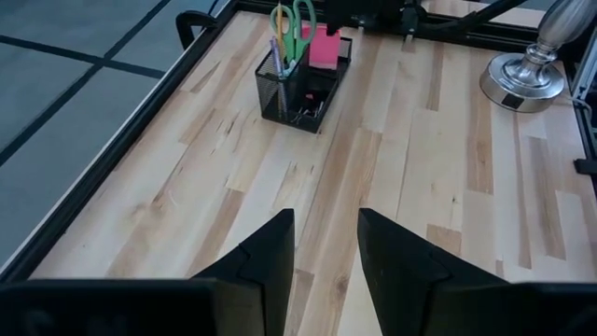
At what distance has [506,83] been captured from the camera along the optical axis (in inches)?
21.31

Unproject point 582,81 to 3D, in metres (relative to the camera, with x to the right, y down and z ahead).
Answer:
(0.522, -0.165, 0.553)

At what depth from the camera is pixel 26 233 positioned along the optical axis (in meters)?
1.306

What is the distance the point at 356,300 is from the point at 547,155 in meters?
0.404

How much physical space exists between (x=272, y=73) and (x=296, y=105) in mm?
73

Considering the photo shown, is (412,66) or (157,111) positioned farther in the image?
(412,66)

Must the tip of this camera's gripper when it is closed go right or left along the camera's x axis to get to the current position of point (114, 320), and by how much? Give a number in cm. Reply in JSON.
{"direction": "left", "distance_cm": 3.3}

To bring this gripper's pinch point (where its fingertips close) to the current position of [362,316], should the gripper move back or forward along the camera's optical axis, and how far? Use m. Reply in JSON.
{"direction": "forward", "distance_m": 0.255}

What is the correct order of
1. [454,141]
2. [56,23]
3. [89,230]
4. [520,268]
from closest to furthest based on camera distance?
[520,268] → [89,230] → [454,141] → [56,23]

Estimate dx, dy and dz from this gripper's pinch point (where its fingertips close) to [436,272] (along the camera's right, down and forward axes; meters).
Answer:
(0.018, 0.002, -0.047)

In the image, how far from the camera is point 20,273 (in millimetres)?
386

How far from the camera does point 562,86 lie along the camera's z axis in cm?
53.5

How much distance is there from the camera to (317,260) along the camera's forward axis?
402 millimetres

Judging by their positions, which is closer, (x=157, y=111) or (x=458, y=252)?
(x=458, y=252)

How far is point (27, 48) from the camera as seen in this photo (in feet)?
6.825

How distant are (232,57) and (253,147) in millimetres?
252

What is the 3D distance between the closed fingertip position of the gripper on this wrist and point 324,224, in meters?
0.328

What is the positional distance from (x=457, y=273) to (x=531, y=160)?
0.551 meters

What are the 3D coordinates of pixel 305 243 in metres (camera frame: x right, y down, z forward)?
(0.007, 0.100, 0.417)

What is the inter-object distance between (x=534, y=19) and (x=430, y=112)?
1.420 ft

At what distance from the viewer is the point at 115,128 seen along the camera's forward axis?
1.655 meters

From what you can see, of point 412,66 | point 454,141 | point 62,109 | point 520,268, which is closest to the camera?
point 520,268

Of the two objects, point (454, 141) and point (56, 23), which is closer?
point (454, 141)

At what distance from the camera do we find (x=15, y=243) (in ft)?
4.213

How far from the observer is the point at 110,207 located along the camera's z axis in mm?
447

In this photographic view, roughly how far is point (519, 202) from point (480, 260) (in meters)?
0.123

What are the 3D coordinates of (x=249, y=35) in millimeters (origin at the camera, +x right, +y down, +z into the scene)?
(-117, -312, 691)
